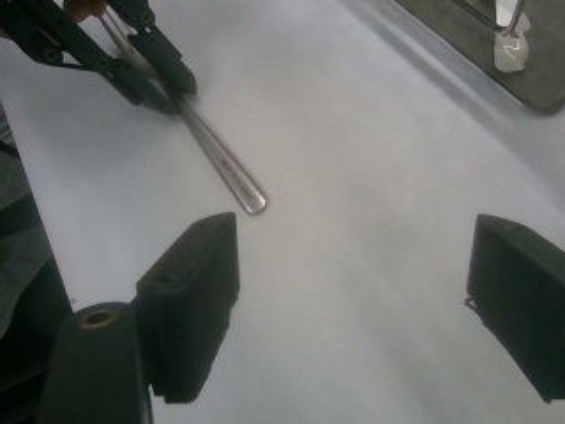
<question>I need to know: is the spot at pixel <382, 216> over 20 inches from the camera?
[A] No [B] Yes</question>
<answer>A</answer>
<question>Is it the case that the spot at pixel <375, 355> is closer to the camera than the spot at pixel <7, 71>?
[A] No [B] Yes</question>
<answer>B</answer>
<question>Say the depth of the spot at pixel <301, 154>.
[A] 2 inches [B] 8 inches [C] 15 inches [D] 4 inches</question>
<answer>B</answer>
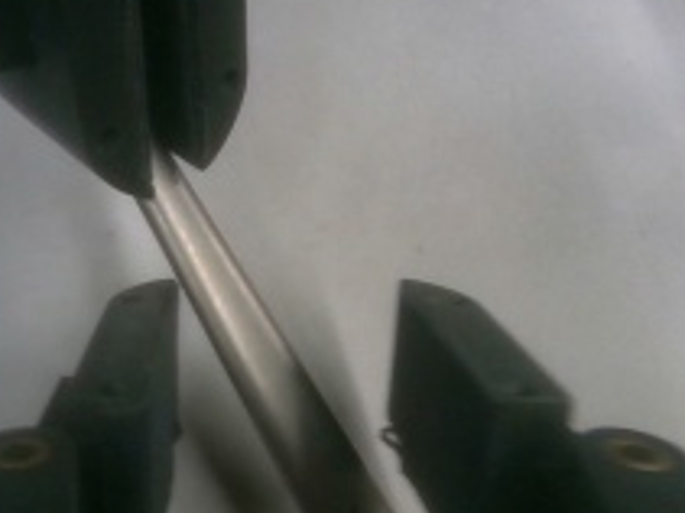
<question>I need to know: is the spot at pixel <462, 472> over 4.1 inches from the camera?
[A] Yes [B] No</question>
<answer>B</answer>
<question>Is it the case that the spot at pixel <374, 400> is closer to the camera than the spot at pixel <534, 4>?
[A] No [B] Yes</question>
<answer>B</answer>
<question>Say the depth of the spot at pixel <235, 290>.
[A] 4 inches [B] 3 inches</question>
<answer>A</answer>
